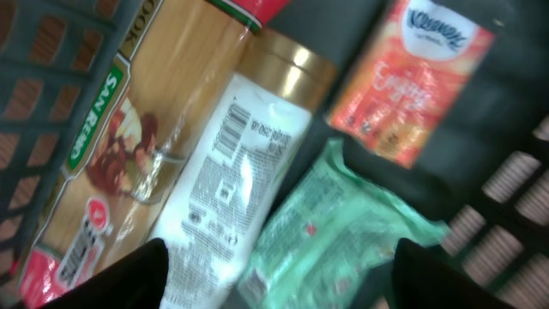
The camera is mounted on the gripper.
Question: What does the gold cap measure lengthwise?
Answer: 4.4 cm

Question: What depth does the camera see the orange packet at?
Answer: 13.1 cm

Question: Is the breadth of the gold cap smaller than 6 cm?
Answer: yes

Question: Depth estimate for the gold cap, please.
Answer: 12.8 cm

